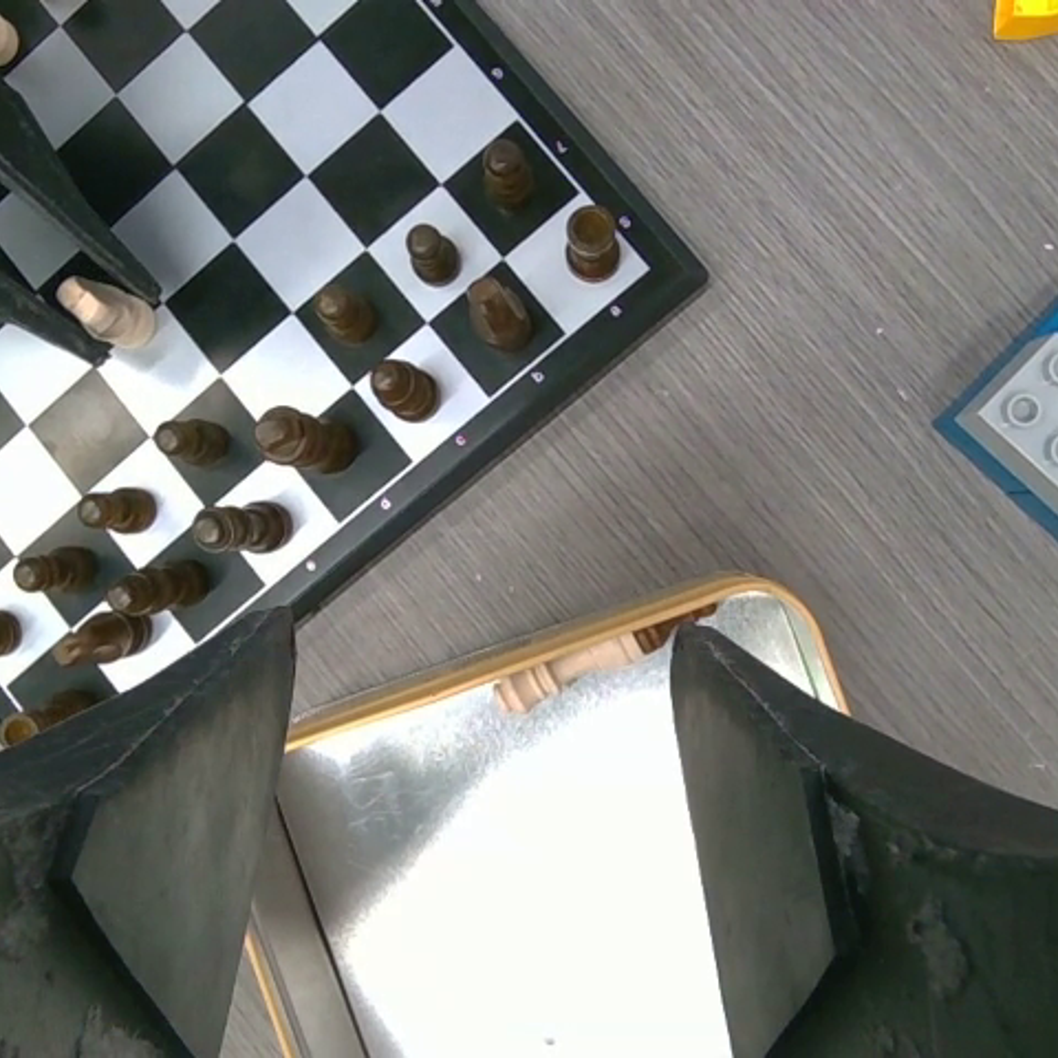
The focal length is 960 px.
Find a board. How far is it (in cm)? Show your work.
Location: (272, 131)
Edges: (17, 62), (387, 550)
Size in the image = sqrt((387 - 17)^2 + (550 - 62)^2) = 612 px
Real size ≈ 20.9 cm
Distance from the camera = focal length * real size / size in the image = 960 * 20.9 / 612 = 32.8 cm
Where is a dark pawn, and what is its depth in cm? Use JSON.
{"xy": [402, 384], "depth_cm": 26.8}
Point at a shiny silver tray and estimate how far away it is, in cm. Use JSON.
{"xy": [479, 924], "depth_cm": 32.0}
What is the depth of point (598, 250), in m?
0.270
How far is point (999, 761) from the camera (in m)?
0.304
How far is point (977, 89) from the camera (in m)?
0.302
